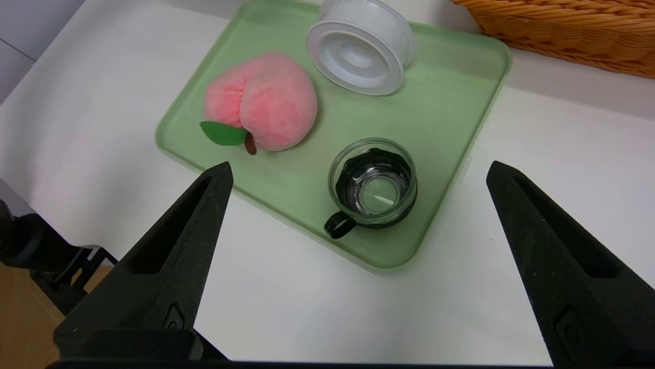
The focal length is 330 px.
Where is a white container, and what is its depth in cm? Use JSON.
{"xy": [360, 37], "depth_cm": 29.5}
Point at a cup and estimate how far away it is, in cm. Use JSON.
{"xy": [371, 181], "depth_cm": 33.6}
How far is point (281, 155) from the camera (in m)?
0.384
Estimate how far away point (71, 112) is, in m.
0.548
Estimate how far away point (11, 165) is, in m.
0.547
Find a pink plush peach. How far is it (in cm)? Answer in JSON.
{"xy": [260, 99], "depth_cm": 31.1}
